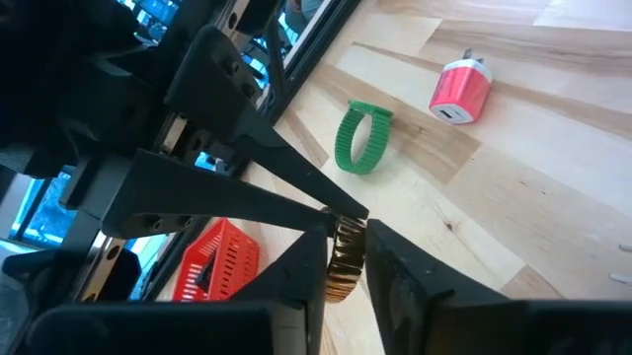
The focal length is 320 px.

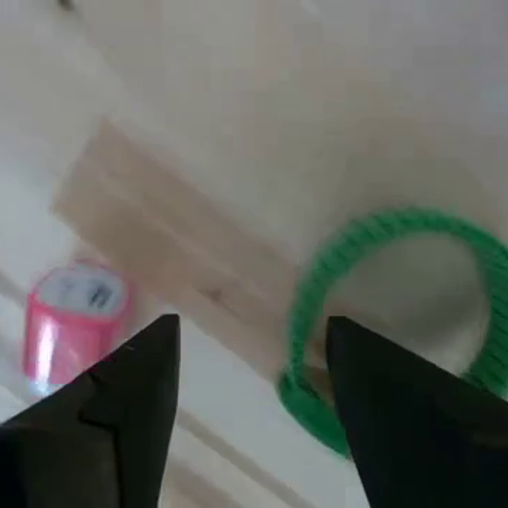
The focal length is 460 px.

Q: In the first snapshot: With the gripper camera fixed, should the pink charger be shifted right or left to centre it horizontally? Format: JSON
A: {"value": "left"}
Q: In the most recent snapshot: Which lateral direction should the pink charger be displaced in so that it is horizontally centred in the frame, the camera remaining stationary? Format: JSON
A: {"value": "right"}
